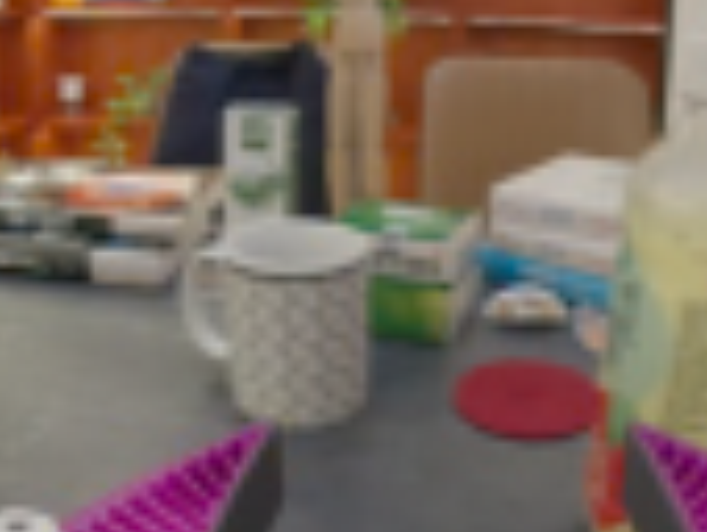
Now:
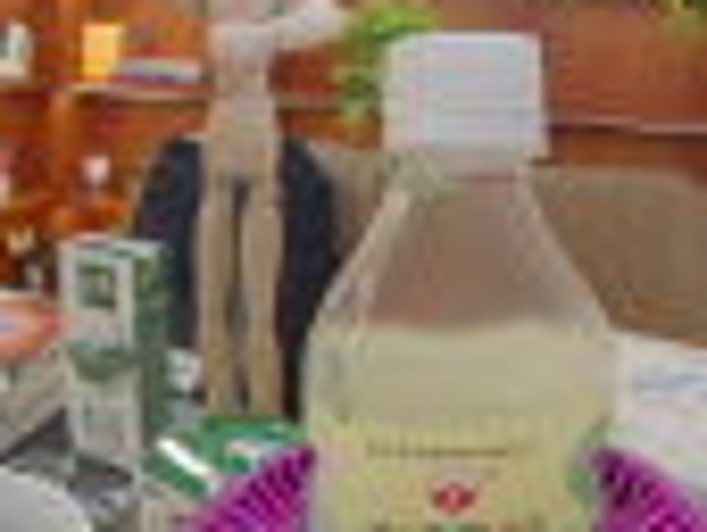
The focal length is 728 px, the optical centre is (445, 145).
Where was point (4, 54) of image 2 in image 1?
out of view
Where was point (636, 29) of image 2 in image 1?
out of view
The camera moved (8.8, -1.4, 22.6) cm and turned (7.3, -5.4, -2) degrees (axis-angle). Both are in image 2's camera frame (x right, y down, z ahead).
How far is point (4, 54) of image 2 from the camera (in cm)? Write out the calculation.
Match in image 1: out of view, so can't triangulate
Estimated depth ~ 217.0 cm
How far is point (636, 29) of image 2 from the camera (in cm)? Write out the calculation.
Match in image 1: out of view, so can't triangulate
Estimated depth ~ 230.8 cm
